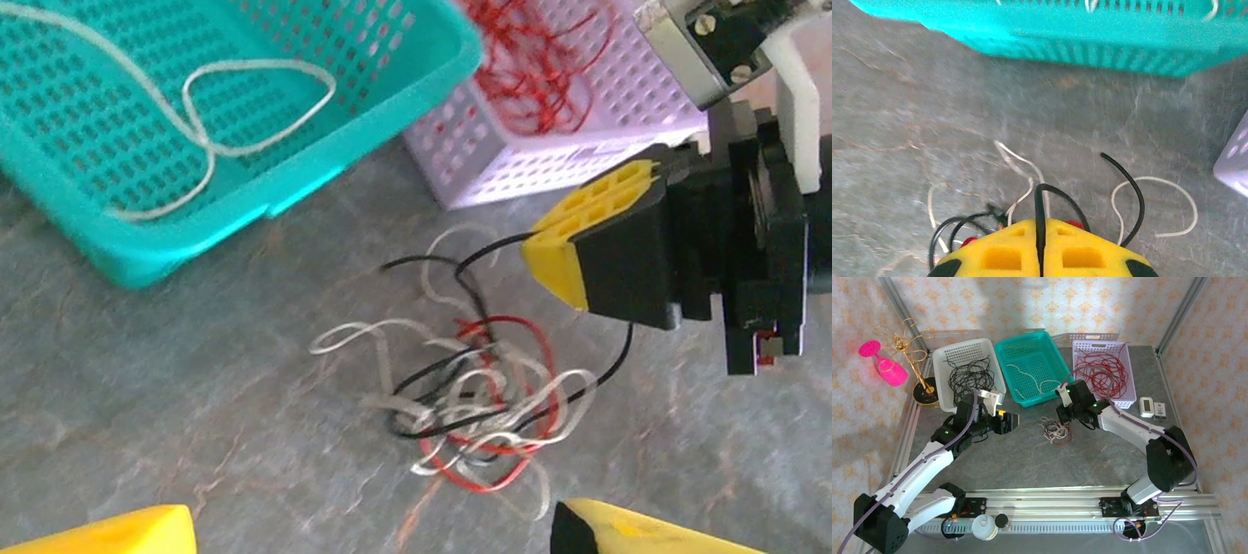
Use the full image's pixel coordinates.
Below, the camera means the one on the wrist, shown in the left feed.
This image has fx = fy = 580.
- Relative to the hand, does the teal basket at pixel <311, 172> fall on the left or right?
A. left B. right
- A
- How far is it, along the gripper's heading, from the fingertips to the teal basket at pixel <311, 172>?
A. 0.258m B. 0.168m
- B
